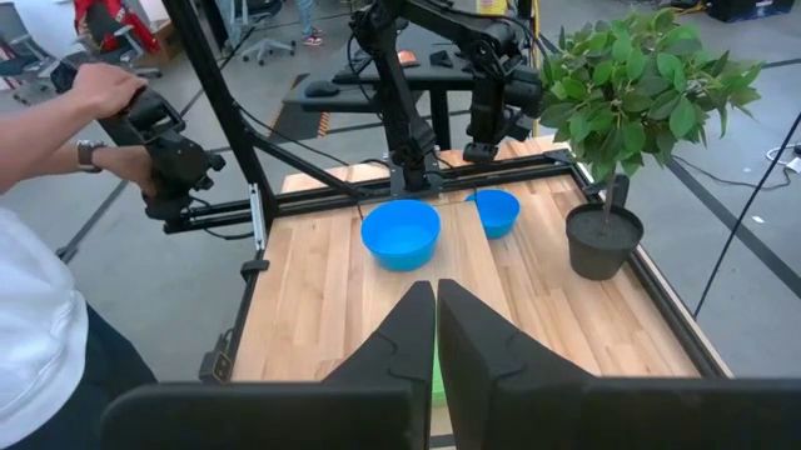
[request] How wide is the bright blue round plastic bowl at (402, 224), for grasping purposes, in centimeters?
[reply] 11.3
